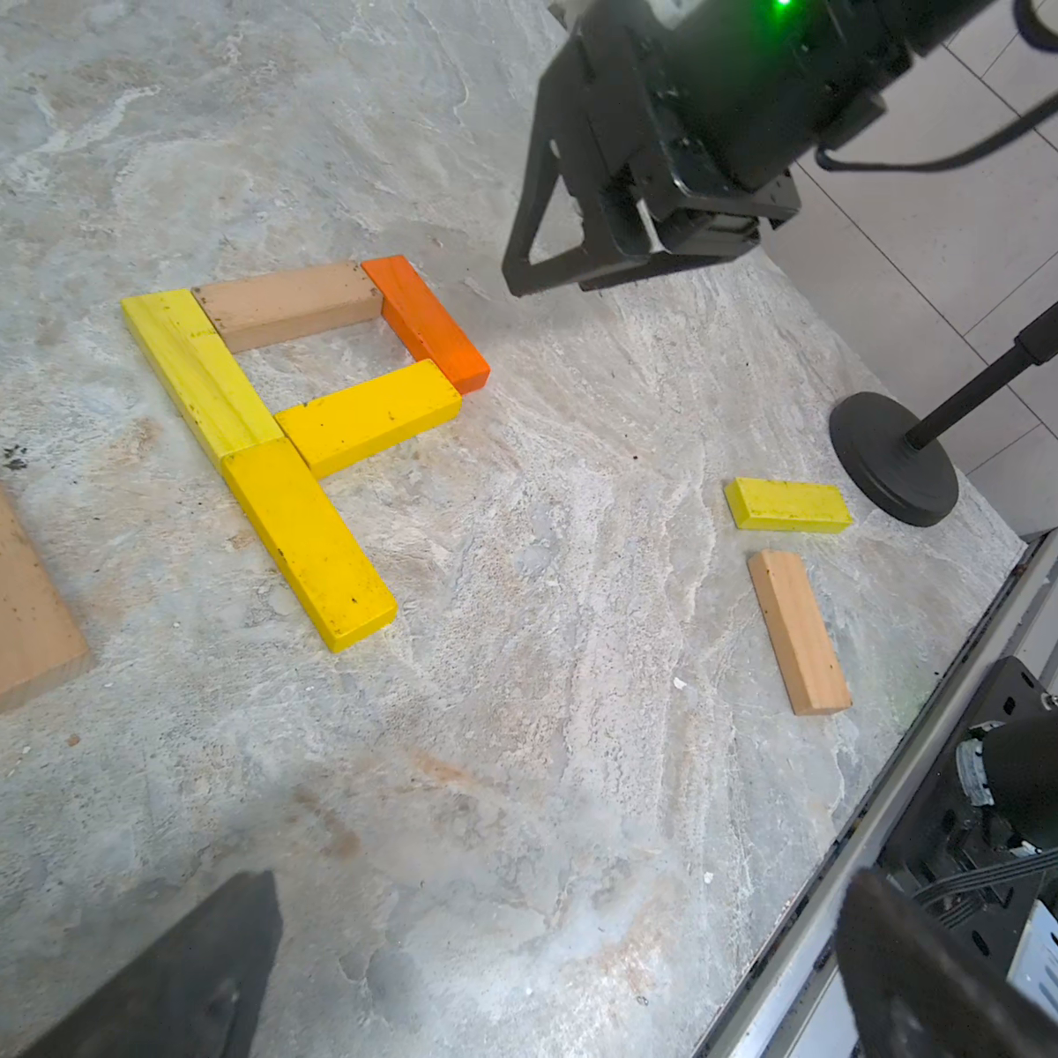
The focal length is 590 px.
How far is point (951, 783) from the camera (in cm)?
32.1
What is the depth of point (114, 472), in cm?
24.0
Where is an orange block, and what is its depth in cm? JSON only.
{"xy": [413, 310], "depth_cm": 32.9}
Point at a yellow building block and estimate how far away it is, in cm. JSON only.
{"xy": [206, 383], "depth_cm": 26.0}
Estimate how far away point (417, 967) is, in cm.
20.2
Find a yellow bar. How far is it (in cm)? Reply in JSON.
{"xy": [360, 420], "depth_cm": 28.1}
